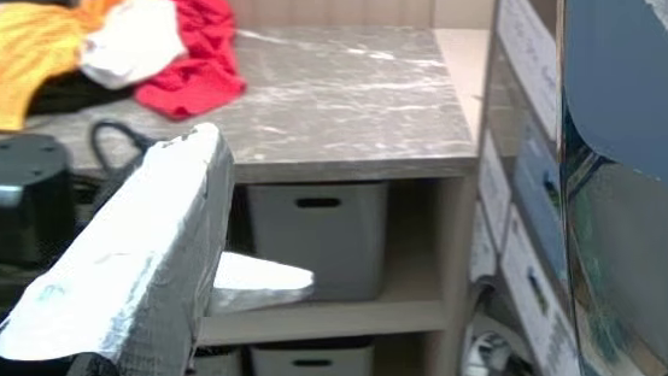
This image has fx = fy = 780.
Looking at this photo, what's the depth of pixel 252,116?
The image puts pixel 252,116 at a depth of 4.5 feet.
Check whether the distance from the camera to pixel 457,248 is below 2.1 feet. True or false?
False.
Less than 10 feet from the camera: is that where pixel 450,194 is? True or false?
True.
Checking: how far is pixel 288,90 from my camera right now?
From where the picture was taken, pixel 288,90 is about 4.8 feet away.
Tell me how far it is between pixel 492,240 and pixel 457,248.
The real-world distance between pixel 492,240 and pixel 457,248 is approximately 1.0 feet.
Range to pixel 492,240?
The range from the camera to pixel 492,240 is 3.6 feet.
